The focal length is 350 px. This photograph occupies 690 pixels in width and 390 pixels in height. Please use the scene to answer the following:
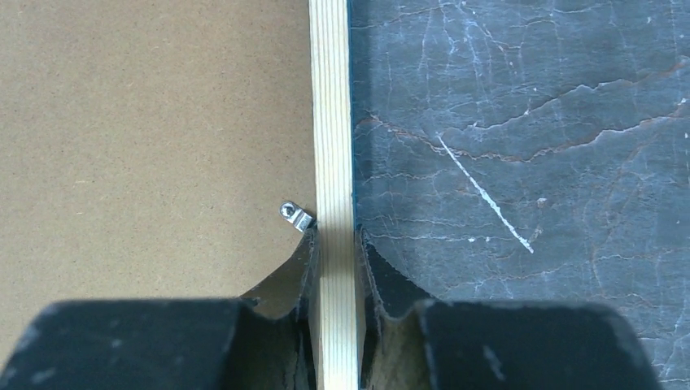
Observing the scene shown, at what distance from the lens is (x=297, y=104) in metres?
0.15

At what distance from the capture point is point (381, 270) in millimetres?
96

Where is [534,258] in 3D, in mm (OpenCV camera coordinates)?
(86, 28, 158)

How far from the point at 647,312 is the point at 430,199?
4.38 inches

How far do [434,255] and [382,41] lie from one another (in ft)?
0.32

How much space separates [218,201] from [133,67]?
7.1 cm

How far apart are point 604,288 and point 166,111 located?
213mm

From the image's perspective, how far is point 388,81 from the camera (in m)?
0.15

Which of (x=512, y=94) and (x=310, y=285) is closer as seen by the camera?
(x=310, y=285)

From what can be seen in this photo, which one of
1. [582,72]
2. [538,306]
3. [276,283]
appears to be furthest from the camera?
[582,72]

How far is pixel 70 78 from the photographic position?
15.9 centimetres

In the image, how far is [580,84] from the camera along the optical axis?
5.81 inches

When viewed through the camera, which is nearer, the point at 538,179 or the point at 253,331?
the point at 253,331

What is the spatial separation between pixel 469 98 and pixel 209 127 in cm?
11.3

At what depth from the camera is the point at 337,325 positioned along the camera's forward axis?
16.0cm

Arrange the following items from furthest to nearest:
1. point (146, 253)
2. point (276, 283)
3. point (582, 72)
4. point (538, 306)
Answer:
point (146, 253)
point (582, 72)
point (276, 283)
point (538, 306)

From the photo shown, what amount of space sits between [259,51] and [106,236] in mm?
114

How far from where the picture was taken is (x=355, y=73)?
15.3 centimetres

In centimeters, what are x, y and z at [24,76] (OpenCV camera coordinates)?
(-14.7, -5.5, 16.1)

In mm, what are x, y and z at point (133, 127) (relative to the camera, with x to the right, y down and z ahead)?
(-96, -31, 160)

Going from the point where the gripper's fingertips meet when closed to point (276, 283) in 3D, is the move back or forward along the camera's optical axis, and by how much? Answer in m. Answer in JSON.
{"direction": "back", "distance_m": 0.063}

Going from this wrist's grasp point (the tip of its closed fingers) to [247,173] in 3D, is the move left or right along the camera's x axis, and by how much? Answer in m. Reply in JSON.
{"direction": "left", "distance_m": 0.041}

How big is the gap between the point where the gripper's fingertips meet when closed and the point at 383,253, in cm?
2.5

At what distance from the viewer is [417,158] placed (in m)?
0.15

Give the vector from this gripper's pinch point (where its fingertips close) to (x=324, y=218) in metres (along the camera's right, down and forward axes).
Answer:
(-0.007, -0.007, 0.005)

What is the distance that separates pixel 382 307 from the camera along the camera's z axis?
6.9cm

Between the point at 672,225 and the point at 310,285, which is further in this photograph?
the point at 672,225
